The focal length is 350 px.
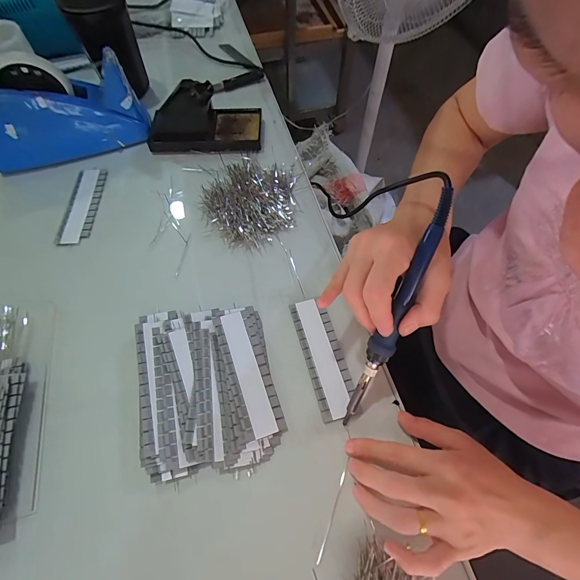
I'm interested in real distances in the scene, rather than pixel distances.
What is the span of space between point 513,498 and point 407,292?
177 millimetres

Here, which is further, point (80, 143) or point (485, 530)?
point (80, 143)

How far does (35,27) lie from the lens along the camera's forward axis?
58.3 centimetres

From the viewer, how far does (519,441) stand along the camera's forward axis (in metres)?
0.38

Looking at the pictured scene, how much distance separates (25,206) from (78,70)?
0.911 ft

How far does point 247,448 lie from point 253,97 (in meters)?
0.52

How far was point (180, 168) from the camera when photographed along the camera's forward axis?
483 mm

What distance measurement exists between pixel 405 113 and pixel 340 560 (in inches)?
71.99

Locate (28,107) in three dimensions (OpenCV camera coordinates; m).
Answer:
(-0.320, -0.223, 0.423)

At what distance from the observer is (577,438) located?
36.4 centimetres

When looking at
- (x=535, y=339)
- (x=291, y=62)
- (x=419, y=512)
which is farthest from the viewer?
(x=291, y=62)

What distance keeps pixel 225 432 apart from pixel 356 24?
88.5 cm

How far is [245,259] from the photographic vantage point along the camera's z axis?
418mm

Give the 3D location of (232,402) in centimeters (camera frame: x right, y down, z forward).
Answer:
(-5.3, 10.4, 32.0)

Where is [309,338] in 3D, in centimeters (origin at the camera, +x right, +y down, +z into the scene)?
(2.0, 5.0, 36.1)

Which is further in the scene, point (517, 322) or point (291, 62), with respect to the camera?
point (291, 62)

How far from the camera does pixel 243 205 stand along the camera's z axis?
438mm

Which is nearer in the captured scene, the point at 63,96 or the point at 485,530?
the point at 485,530

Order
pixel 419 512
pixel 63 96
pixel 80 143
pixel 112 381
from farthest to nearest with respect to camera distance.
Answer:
pixel 80 143 → pixel 63 96 → pixel 112 381 → pixel 419 512

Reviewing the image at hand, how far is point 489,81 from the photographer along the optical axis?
0.33 meters

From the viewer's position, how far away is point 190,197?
455 millimetres

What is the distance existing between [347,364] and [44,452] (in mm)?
291

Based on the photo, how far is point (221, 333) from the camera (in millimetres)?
354
